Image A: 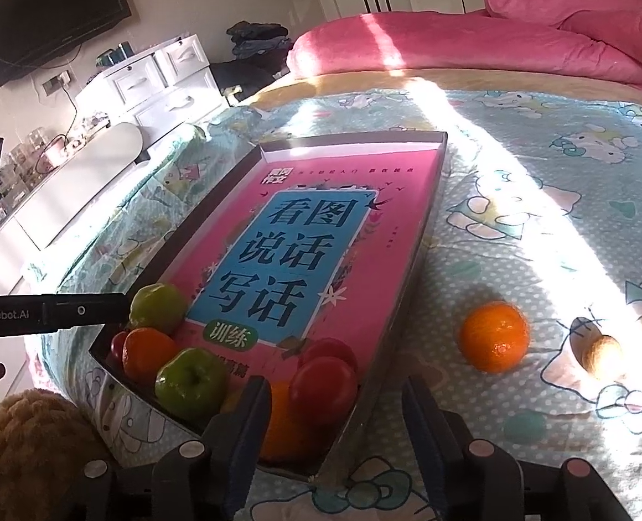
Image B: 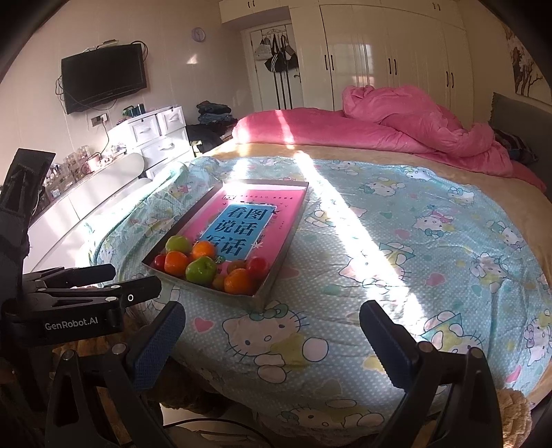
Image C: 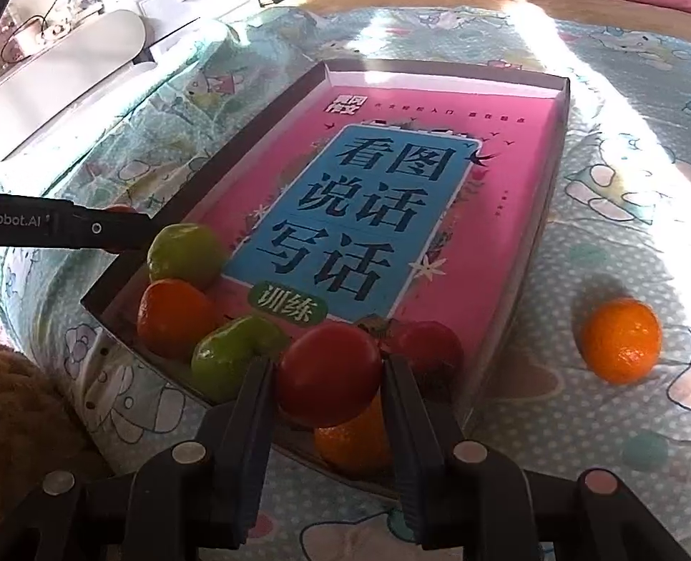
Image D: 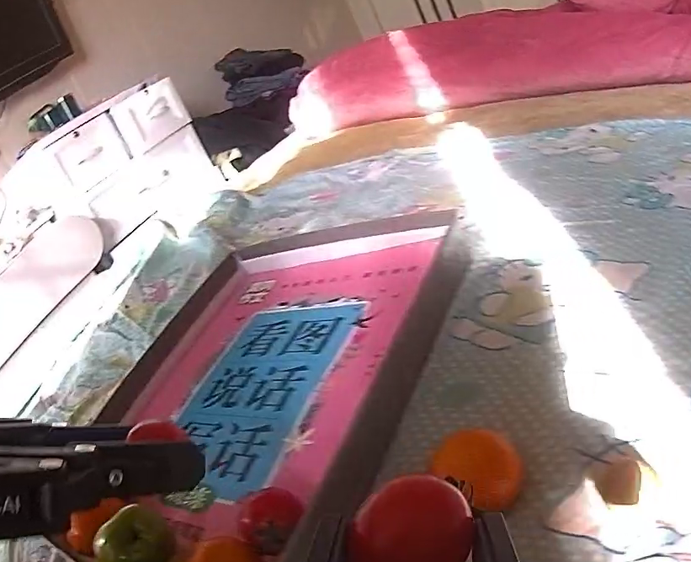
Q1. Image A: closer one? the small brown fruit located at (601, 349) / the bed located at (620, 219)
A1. small brown fruit

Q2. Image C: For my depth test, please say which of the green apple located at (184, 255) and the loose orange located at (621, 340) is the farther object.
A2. green apple

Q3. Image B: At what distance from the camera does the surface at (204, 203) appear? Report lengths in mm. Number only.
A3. 462

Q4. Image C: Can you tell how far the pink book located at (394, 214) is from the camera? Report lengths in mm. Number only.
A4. 260

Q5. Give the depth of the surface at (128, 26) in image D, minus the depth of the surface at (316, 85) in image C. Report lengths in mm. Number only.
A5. 1508

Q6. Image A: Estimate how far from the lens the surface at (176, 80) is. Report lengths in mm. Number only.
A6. 1302

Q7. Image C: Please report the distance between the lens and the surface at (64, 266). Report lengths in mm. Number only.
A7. 298

